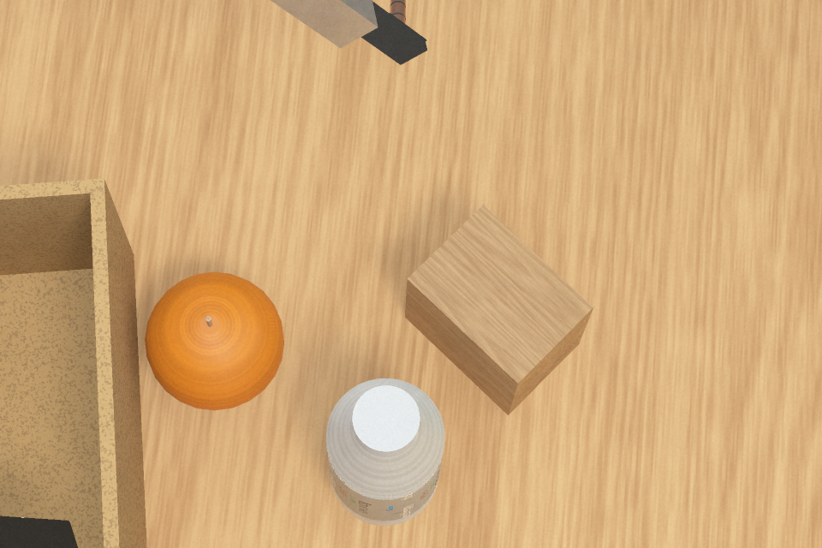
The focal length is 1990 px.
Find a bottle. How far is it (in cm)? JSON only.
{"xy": [384, 450], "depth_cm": 87.9}
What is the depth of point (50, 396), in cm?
100.7
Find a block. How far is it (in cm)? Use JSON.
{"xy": [496, 309], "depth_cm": 95.5}
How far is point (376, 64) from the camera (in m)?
1.06
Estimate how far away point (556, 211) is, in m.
1.04
